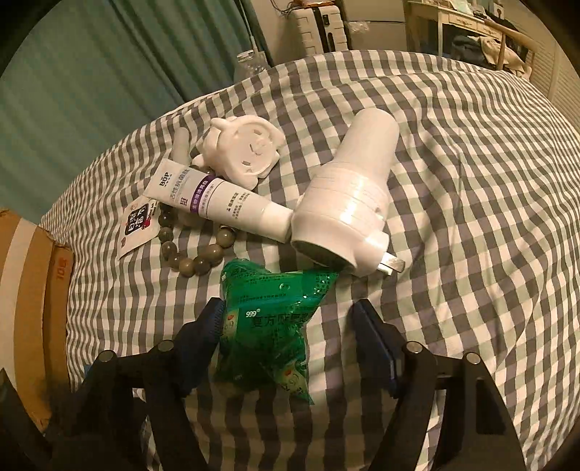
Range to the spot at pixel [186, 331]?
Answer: Roughly 7.5 cm
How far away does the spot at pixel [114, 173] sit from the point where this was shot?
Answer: Roughly 20.1 cm
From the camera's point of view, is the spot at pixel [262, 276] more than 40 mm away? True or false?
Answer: True
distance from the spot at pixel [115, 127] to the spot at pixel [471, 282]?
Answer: Roughly 142.5 cm
